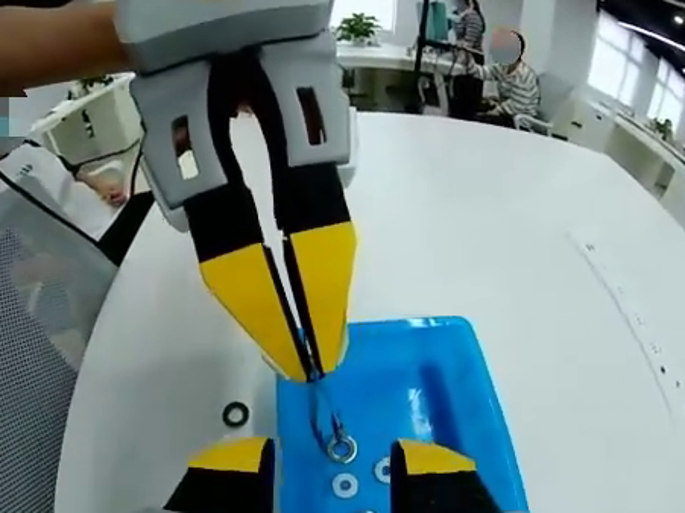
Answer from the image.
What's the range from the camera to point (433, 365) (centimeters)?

Point (433, 365) sits about 21.4cm away.

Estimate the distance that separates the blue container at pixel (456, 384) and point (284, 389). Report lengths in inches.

4.4in

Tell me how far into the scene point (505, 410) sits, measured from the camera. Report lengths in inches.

Looks like 7.7in.

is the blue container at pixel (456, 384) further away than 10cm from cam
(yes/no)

yes

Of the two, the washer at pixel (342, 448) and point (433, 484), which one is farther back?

The washer at pixel (342, 448), by depth.

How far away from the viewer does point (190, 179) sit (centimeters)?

It's about 9.6cm away.

